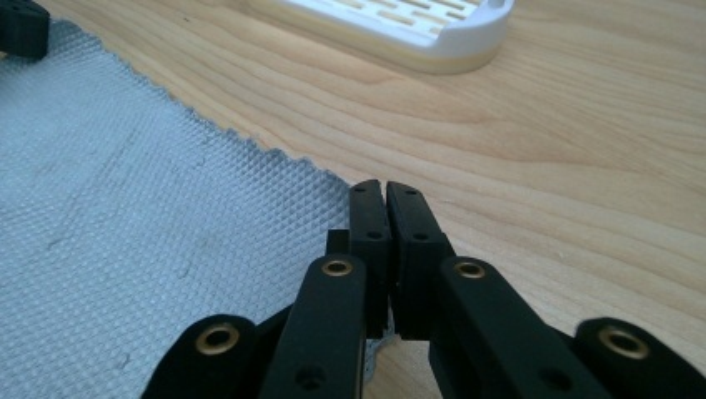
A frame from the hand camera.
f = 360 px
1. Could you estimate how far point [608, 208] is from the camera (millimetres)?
133 millimetres from the camera.
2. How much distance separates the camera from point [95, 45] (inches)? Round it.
Roughly 8 inches from the viewpoint.
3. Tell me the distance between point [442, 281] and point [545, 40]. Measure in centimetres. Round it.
I'd say 18 centimetres.
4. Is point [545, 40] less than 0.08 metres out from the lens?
no
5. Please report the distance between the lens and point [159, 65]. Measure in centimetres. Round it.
It's roughly 19 centimetres from the lens.
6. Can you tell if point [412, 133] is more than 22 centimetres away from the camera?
no
